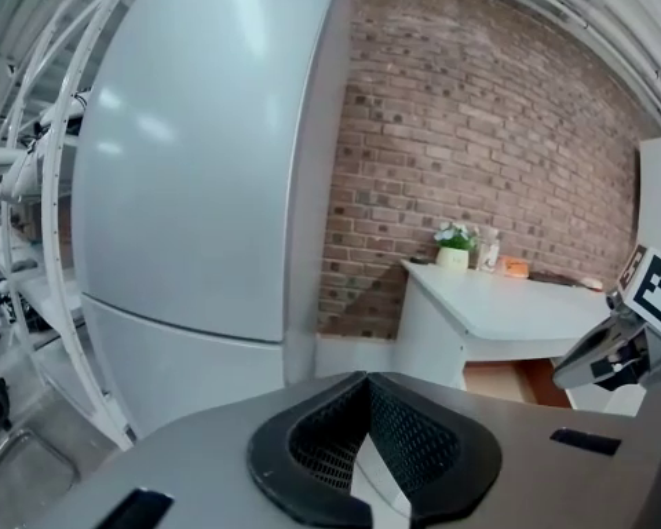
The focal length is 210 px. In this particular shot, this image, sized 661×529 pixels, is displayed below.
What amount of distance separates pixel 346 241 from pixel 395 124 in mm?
526

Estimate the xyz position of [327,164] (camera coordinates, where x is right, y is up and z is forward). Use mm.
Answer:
(-14, 279, 556)

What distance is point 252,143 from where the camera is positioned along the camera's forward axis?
0.757 ft

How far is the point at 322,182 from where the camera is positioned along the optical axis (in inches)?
20.99

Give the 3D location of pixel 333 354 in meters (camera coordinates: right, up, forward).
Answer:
(0.009, -0.422, 0.930)

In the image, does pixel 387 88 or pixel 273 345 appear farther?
pixel 387 88

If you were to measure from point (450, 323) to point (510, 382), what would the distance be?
0.947 ft

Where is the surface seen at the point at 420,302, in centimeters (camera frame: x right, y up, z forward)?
(26.3, -11.2, 56.7)

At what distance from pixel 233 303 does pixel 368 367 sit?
843 millimetres

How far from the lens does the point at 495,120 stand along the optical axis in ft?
2.134

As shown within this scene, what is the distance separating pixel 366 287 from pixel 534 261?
2.831 feet

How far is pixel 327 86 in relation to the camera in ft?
1.063

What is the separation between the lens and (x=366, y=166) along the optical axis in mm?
778

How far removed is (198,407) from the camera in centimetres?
32.5

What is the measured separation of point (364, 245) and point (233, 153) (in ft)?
2.172

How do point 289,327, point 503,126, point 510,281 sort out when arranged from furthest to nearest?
point 503,126 > point 510,281 > point 289,327

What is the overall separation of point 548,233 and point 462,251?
585 mm

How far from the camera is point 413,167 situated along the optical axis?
0.753m

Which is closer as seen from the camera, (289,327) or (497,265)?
(289,327)

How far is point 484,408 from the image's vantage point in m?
0.052

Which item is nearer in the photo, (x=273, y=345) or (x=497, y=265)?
(x=273, y=345)

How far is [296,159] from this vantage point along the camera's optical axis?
0.243m

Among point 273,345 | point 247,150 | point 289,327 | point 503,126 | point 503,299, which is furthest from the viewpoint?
point 503,126
